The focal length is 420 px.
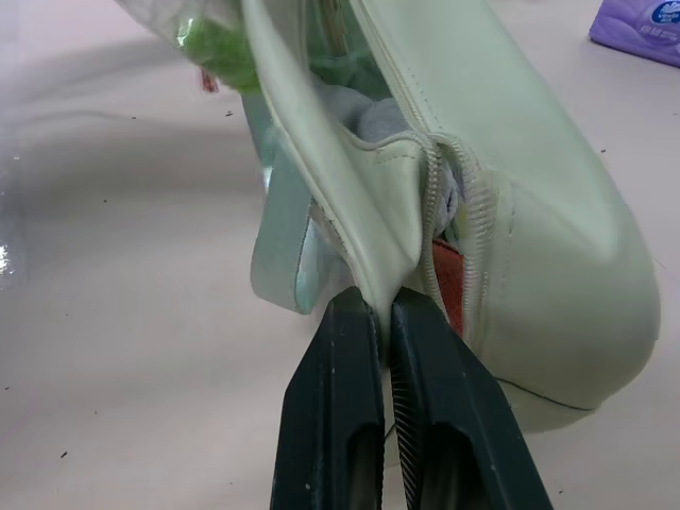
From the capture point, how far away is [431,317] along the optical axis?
7.8cm

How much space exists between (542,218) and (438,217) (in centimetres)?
2.5

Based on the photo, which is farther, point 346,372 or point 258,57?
point 258,57

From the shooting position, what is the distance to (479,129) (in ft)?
0.362

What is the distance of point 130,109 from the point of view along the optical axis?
35.8 cm

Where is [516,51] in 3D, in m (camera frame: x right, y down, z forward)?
(0.061, -0.069, 0.139)

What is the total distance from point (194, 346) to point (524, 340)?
17.7cm

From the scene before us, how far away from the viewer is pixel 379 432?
2.41 inches

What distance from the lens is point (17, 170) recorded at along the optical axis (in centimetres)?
31.5

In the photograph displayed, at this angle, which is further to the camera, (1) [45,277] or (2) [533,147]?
(1) [45,277]

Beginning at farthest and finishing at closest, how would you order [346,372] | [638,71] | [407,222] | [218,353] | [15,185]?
[638,71]
[15,185]
[218,353]
[407,222]
[346,372]

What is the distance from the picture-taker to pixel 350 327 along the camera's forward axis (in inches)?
2.94

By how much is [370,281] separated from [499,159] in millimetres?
50

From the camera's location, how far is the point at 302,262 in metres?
0.137

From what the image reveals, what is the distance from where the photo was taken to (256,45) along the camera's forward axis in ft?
0.336

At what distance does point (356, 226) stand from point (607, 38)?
0.491 metres

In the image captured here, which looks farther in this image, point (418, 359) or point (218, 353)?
point (218, 353)

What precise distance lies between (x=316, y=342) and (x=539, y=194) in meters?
0.067

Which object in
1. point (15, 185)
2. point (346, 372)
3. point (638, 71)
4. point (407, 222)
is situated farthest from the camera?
point (638, 71)

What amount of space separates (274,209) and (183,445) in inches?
5.23

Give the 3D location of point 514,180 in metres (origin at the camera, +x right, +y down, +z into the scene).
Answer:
(0.044, -0.018, 0.101)

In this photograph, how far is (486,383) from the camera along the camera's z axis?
0.067 meters

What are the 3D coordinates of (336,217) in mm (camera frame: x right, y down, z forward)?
(0, -8, 88)
